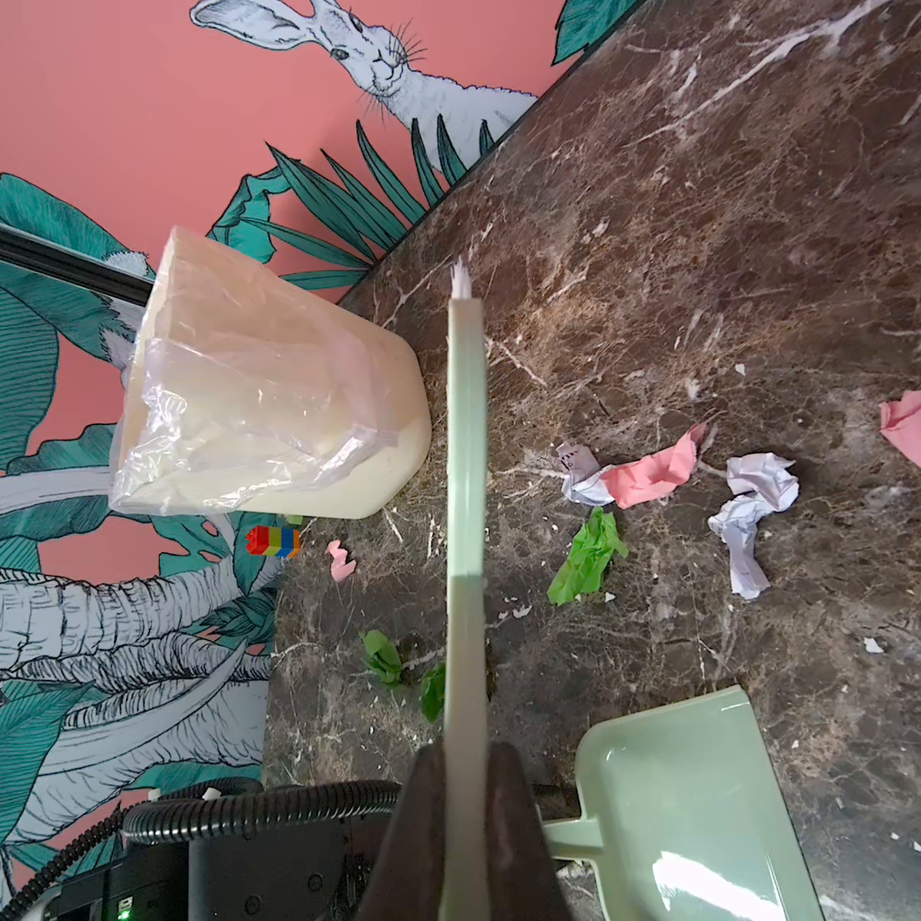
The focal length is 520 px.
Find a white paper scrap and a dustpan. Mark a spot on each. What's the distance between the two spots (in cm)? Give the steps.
White paper scrap: pixel (759, 477), depth ~ 29.0 cm
Dustpan: pixel (682, 833), depth ~ 30.3 cm
Difference in the image plane ~ 19.8 cm
Depth difference = 30.3 - 29.0 = 1.3 cm
Distance = sqrt(difference in the image plane**2 + depth difference**2) = sqrt(19.8**2 + 1.3**2) = 19.8 cm
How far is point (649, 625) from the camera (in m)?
0.339
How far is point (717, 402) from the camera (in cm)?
32.7
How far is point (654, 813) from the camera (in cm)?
31.8
